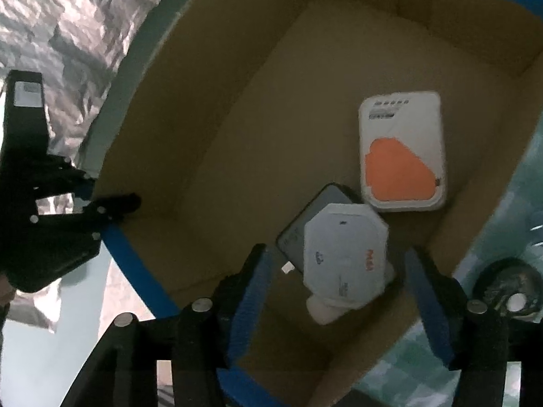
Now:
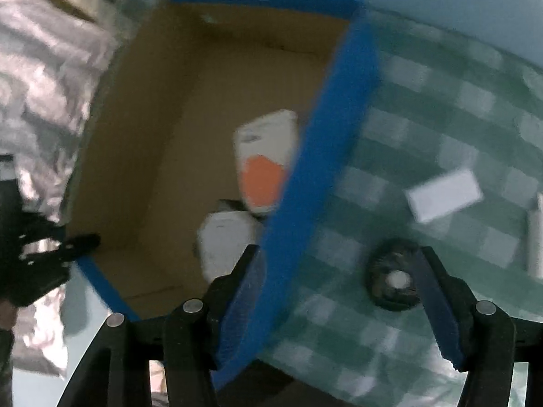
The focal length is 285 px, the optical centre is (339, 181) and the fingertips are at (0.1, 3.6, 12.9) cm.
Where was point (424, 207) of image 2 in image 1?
out of view
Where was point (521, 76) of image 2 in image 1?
out of view
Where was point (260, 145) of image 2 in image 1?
[395, 126]
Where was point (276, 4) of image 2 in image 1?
out of view
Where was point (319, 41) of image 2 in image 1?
[480, 28]
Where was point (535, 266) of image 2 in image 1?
out of view
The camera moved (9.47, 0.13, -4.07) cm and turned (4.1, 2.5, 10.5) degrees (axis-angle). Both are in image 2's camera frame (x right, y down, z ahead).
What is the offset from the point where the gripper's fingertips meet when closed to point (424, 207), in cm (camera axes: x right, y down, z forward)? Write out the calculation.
Match in image 1: out of view, so can't triangulate
Depth ≈ 19.3 cm
Right of the camera ≈ 6.0 cm
Down from the camera ≈ 1.9 cm
Offset = (right, down, depth) - fingertips = (6.0, 1.9, 19.3) - (0.1, 3.6, 12.9) = (5.9, -1.7, 6.4) cm
Is that point where the fingertips would close? no
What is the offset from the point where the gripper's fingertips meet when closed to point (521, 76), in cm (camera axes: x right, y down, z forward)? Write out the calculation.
Match in image 1: out of view, so can't triangulate
Depth ≈ 22.8 cm
Right of the camera ≈ 18.2 cm
Down from the camera ≈ -10.5 cm
Offset = (right, down, depth) - fingertips = (18.2, -10.5, 22.8) - (0.1, 3.6, 12.9) = (18.1, -14.1, 9.9) cm
Is that point where the fingertips would close? no
